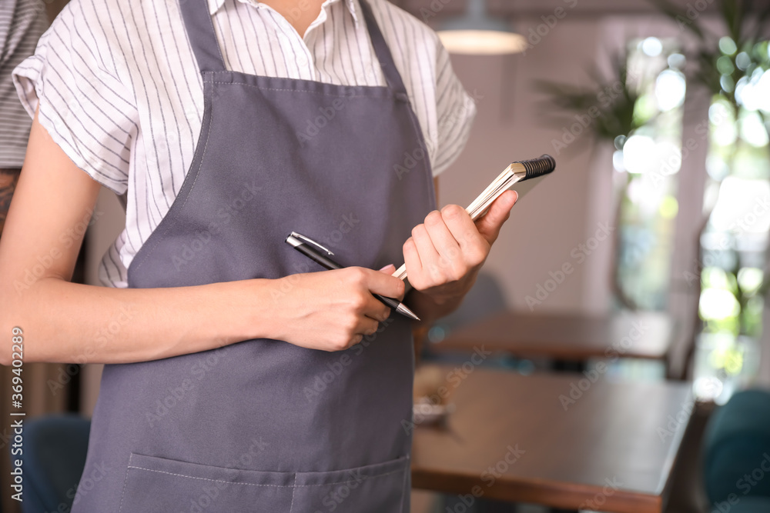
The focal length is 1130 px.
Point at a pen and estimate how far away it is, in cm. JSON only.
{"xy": [329, 264], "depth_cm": 98.6}
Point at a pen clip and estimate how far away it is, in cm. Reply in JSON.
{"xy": [309, 241], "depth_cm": 98.4}
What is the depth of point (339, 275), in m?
0.955
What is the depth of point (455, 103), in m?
1.209
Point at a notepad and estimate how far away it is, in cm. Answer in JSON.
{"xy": [502, 187], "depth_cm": 95.9}
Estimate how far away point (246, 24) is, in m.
1.026
